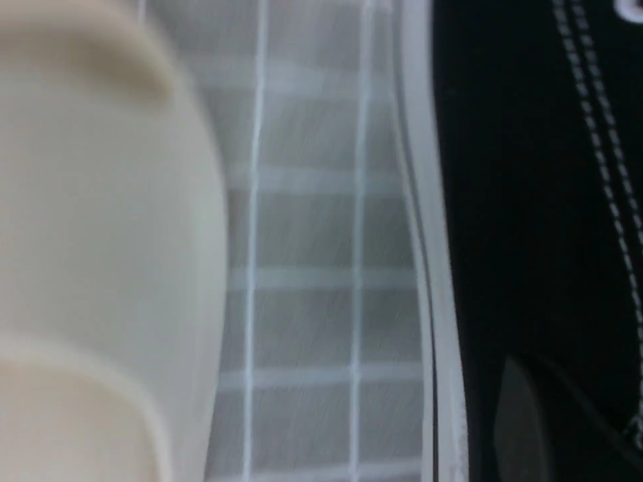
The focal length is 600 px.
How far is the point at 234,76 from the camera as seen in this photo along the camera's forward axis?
0.796 ft

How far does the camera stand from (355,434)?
0.848 feet

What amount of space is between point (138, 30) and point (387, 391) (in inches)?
6.88

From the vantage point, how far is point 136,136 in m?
0.207

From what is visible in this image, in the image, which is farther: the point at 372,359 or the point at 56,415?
the point at 372,359

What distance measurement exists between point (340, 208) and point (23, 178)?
0.122 metres

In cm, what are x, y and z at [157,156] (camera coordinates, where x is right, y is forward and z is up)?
(-5.7, 21.0, 2.9)

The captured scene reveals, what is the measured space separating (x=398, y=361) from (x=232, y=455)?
80 millimetres

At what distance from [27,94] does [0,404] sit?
104 mm

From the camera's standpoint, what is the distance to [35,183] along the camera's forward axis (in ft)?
0.625

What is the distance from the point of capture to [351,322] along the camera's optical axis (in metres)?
0.258

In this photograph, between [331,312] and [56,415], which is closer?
[56,415]

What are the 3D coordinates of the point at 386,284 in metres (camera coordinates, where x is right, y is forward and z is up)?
(0.028, 0.263, -0.019)

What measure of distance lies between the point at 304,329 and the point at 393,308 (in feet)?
0.134

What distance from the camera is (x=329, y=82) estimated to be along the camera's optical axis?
255 millimetres

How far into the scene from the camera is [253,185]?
0.809 feet

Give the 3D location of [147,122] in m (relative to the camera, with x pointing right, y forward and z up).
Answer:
(-0.060, 0.210, 0.041)

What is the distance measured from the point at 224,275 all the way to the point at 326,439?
0.085 metres

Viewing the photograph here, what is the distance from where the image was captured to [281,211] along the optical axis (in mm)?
250

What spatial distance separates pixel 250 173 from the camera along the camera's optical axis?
246 mm
